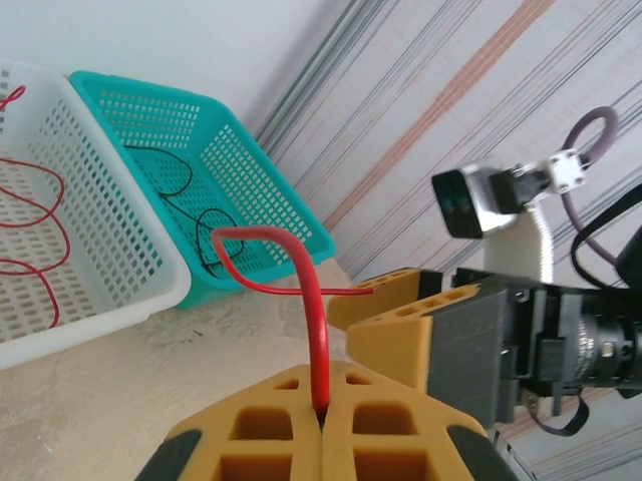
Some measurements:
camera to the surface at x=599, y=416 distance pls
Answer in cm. 64.2
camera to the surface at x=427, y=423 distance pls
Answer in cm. 6.3
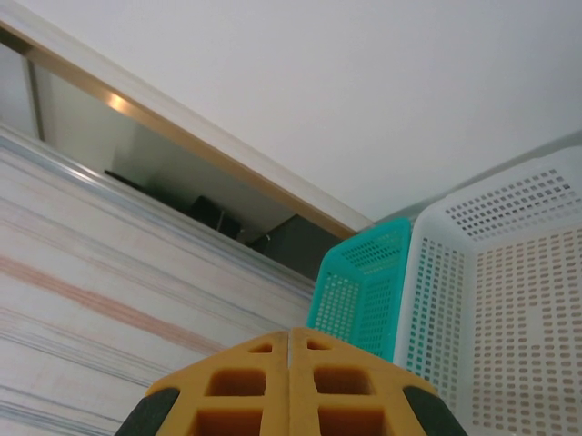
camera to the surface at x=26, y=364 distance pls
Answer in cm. 68.2
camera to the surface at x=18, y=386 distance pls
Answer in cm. 66.6
